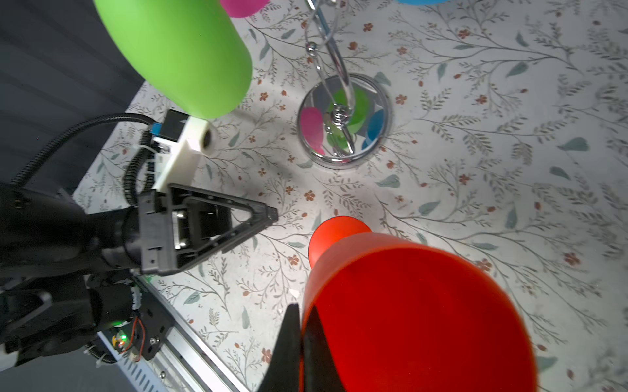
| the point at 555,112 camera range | 29 centimeters |
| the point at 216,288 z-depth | 36 centimeters |
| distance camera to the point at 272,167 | 38 centimeters |
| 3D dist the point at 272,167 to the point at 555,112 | 40 centimeters |
